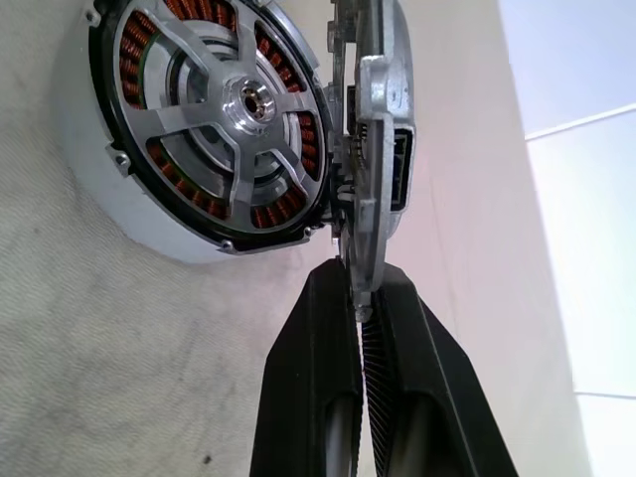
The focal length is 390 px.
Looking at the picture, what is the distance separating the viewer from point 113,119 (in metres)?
0.095

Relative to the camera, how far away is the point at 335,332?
0.216 ft

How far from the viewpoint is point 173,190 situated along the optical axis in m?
0.102

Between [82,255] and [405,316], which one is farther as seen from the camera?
[82,255]

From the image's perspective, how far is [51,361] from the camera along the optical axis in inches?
4.16

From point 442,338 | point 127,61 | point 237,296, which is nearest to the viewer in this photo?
point 442,338

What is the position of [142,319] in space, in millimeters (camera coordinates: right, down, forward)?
(-56, 26, 126)

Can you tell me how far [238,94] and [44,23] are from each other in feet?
0.207

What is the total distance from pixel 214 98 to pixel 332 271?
0.064 meters

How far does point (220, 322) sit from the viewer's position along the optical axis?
0.147 m

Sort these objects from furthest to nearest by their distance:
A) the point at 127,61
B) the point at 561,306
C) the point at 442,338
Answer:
the point at 561,306
the point at 127,61
the point at 442,338

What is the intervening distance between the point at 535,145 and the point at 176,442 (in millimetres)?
586

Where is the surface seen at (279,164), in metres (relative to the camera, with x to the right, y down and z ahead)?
(-0.012, -0.026, 0.134)

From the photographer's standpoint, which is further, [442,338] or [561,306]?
[561,306]

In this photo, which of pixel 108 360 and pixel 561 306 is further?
pixel 561 306

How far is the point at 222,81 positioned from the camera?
0.113 m

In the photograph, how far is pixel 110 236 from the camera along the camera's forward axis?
4.83 inches

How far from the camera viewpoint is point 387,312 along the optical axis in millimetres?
69

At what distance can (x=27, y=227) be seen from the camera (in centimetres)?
10.6

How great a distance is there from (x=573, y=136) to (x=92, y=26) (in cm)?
58.8

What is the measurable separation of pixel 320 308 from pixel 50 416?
8.6 centimetres

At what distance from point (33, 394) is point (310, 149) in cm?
11.1

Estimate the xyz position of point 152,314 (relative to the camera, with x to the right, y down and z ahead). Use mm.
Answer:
(-54, 25, 129)
